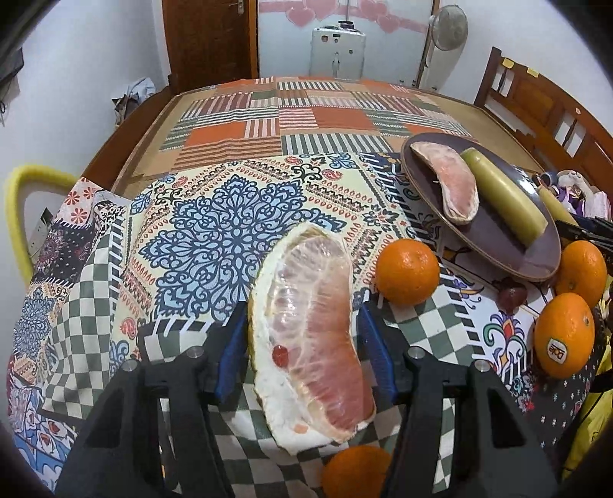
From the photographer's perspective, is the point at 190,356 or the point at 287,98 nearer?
the point at 190,356

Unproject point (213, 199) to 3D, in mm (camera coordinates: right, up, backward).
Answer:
(-76, 38, -178)

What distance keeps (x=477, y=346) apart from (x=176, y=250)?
0.685ft

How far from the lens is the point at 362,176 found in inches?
7.76

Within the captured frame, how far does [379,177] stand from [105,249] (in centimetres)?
25.3

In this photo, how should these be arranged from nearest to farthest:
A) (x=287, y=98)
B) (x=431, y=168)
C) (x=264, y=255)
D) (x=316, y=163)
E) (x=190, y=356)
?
(x=190, y=356) → (x=264, y=255) → (x=431, y=168) → (x=316, y=163) → (x=287, y=98)

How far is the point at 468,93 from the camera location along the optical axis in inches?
46.09

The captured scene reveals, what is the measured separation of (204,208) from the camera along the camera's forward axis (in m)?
0.172

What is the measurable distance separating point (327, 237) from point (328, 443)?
10.7 cm

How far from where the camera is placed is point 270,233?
0.159 metres

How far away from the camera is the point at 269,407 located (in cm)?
7.8

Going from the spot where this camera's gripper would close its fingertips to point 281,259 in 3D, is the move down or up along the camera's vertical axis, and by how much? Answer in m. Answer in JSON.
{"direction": "up", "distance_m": 0.029}

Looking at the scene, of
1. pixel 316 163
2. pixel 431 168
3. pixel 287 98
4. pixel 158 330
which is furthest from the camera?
pixel 287 98

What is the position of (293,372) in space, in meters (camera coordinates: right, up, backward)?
(-0.006, -0.052, -0.087)

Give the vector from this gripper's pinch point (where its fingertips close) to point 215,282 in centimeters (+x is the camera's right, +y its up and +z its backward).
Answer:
(-5.6, 1.3, -0.5)

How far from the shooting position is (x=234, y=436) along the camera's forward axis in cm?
8.0

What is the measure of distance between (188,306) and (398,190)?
18.2 cm

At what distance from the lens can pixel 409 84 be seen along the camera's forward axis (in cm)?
165.2

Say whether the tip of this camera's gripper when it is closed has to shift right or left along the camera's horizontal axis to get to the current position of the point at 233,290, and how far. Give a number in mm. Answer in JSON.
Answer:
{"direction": "left", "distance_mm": 43}

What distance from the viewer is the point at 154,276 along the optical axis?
124 millimetres

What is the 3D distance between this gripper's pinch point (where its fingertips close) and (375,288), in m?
0.042

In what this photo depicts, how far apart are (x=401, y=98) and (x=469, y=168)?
980 mm

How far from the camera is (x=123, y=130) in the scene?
0.481 meters

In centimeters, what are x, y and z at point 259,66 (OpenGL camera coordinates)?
(-38.1, 144.9, -146.0)

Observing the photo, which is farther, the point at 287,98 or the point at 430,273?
the point at 287,98

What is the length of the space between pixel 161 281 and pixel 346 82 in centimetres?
119.4

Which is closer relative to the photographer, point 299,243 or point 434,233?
point 299,243
